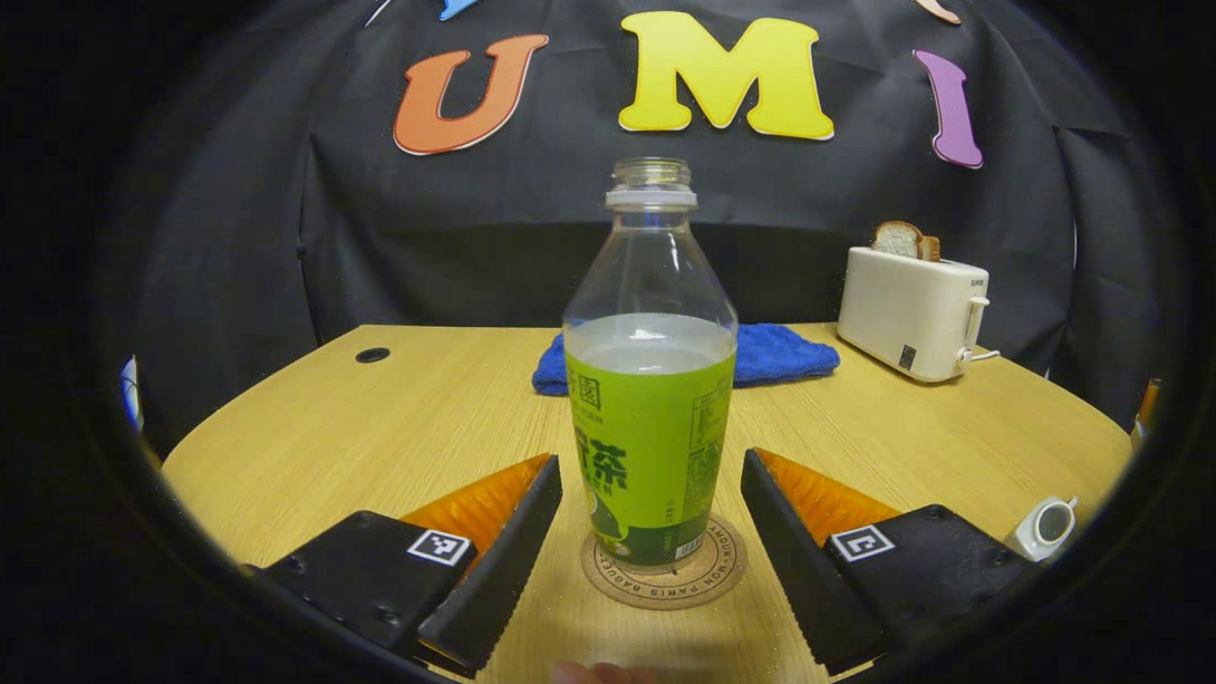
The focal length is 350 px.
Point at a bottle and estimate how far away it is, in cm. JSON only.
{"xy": [650, 317], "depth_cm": 9.9}
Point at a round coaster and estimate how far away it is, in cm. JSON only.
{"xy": [689, 577], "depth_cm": 12.1}
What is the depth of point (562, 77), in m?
0.398
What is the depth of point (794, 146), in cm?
41.8
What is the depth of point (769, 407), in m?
0.294
